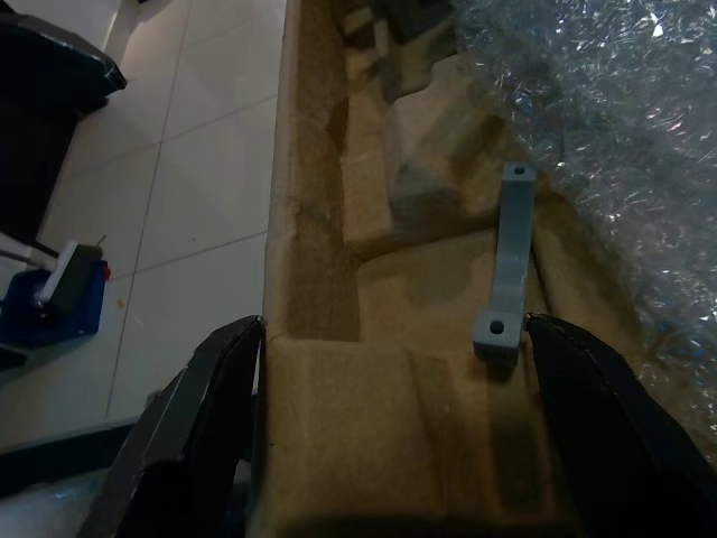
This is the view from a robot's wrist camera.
The spot at x=509, y=257 — depth, in cm? Number only. -> 11.9
dist the spot at x=601, y=135 to the spot at x=509, y=257, in cm? Number only. -> 3.6
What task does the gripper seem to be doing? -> It seems to be picking up or placing a small grey bracket-like part at a moulded brown tray.
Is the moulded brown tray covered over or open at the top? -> The tray is open at the top, with its moulded recesses showing.
Estimate depth: the spot at x=679, y=284. Report lengths in cm. Number only. -> 11.2
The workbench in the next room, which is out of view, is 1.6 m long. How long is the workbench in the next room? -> The workbench in the next room is 1.6 m long.
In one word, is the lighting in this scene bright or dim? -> Dim
